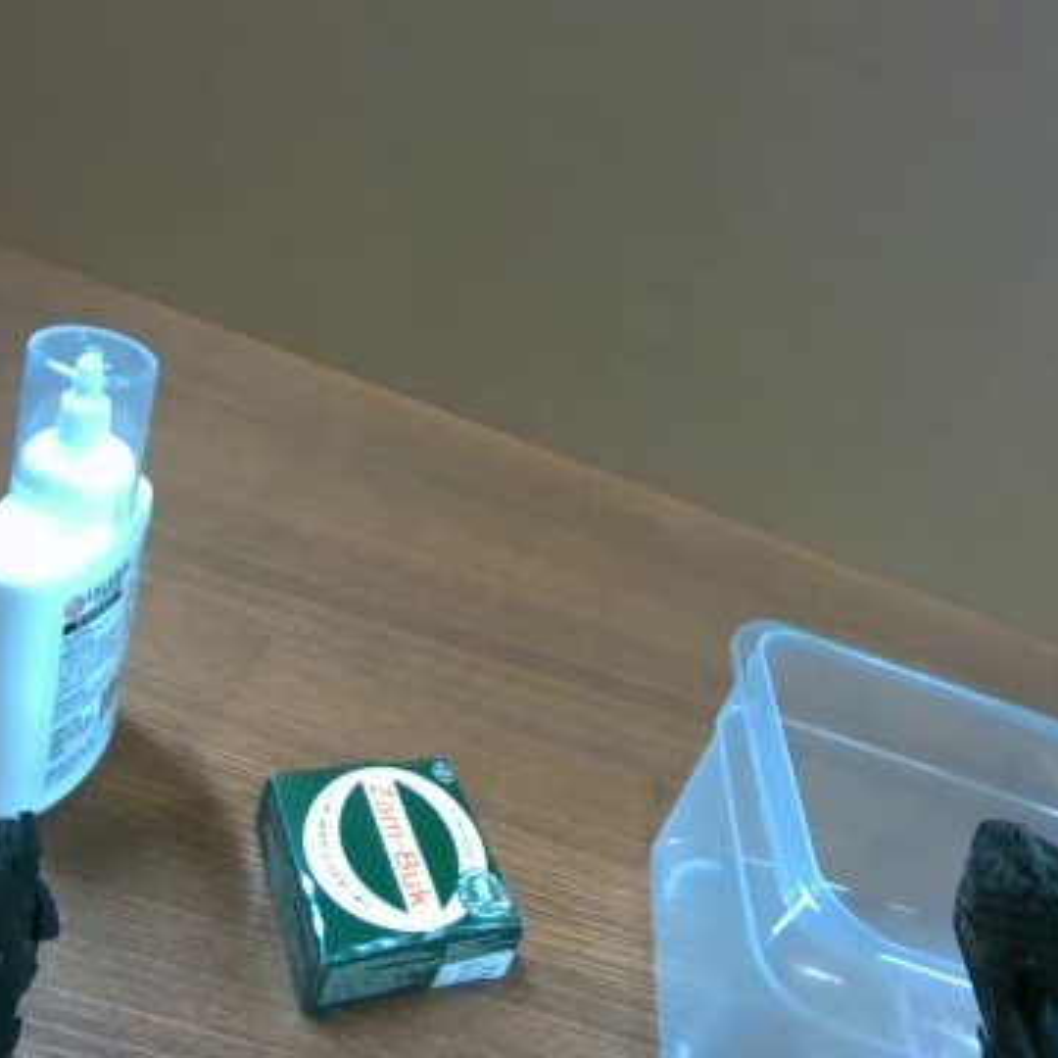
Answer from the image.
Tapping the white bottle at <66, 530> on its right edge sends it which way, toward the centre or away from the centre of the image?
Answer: away from the centre
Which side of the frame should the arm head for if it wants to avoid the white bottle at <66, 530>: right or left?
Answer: right
